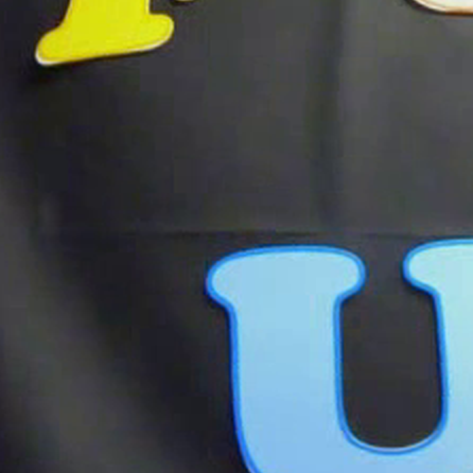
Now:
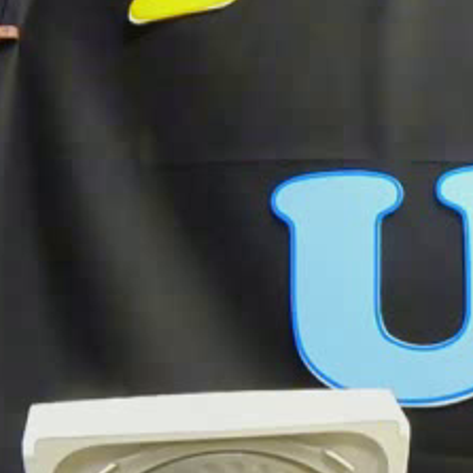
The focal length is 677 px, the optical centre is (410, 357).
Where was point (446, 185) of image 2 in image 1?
[414, 263]
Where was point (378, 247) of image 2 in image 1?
[338, 335]
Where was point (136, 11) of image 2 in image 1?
[46, 50]
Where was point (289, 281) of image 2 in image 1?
[230, 376]
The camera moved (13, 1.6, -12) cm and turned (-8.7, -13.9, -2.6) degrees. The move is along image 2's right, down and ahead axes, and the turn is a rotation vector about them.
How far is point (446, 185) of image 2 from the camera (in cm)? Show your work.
Match in image 1: (414, 263)
Lens distortion: too large to triangulate
Estimated depth ≈ 76.1 cm
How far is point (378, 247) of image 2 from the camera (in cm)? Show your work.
Match in image 1: (338, 335)
Lens distortion: too large to triangulate
Estimated depth ≈ 78.0 cm
